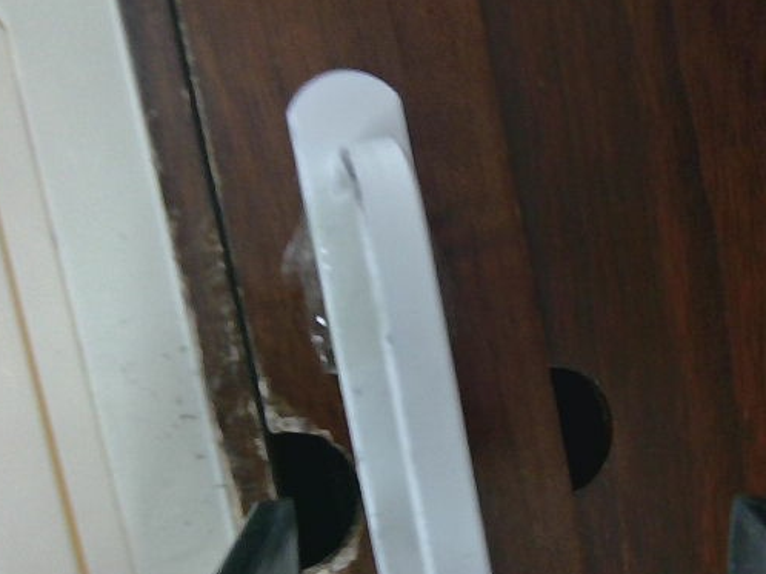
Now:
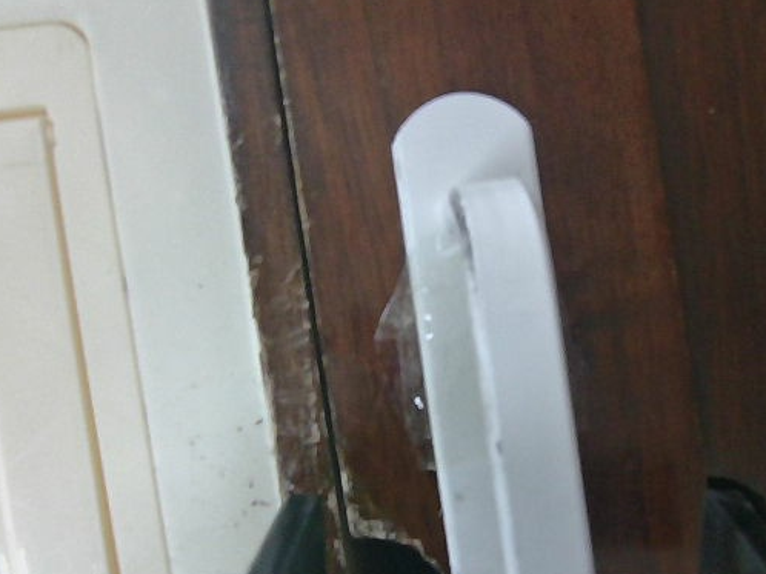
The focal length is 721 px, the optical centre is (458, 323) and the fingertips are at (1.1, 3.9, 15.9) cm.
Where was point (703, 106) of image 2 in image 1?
[535, 80]
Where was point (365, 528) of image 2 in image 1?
[282, 425]
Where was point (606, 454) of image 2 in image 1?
[473, 354]
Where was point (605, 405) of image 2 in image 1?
[470, 316]
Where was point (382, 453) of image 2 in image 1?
[292, 362]
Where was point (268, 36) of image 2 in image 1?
[173, 23]
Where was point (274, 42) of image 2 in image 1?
[179, 28]
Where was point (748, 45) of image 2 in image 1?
[567, 31]
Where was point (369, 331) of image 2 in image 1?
[276, 266]
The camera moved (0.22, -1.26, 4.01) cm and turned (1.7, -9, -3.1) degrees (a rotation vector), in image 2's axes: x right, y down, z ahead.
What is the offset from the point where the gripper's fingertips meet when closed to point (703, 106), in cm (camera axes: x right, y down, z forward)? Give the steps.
Same point in image 1: (535, 80)
Lens distortion: small
With the camera's turn undone = (535, 80) rotated by (-1.7, 9, 3.1) degrees = (664, 104)
Shift in x = 664 - 703 = -39 px
Pixels from centre = 664 - 458 = 206 px
Depth = (focal length * move right - pixels from centre * move ahead) / shift = (721 * 0.22 - 206 * 4.01) / (-39) = (158.62 - 826.06) / (-39) = -667.44 / (-39) = 17.1 cm
Right of the camera = (x - centre x) * depth / focal length = (703 - 458) * 17.1 / 721 = 5.8 cm
Down from the camera = (y - centre y) * depth / focal length = (106 - 323) * 17.1 / 721 = -5.1 cm
Offset = (right, down, depth) - fingertips = (5.8, -5.1, 17.1) - (1.1, 3.9, 15.9) = (4.7, -9.0, 1.2) cm
Between the fingers? no
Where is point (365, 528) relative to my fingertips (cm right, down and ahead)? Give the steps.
Same point in image 1: (282, 425)
Lens distortion: small
With the camera's turn undone = (282, 425) rotated by (-1.7, 9, 3.1) degrees = (392, 438)
Shift in y = 438 - 528 = -90 px
Pixels from centre = 438 - 323 = 115 px
Depth = (focal length * move down - pixels from centre * move ahead) / shift = (721 * (-1.26) - 115 * 4.01) / (-90) = (-908.46 - 461.15) / (-90) = -1369.61 / (-90) = 15.2 cm
Right of the camera = (x - centre x) * depth / focal length = (365 - 458) * 15.2 / 721 = -2.0 cm
Down from the camera = (y - centre y) * depth / focal length = (528 - 323) * 15.2 / 721 = 4.3 cm
Offset = (right, down, depth) - fingertips = (-2.0, 4.3, 15.2) - (1.1, 3.9, 15.9) = (-3.1, 0.4, -0.7) cm
Between the fingers? maybe
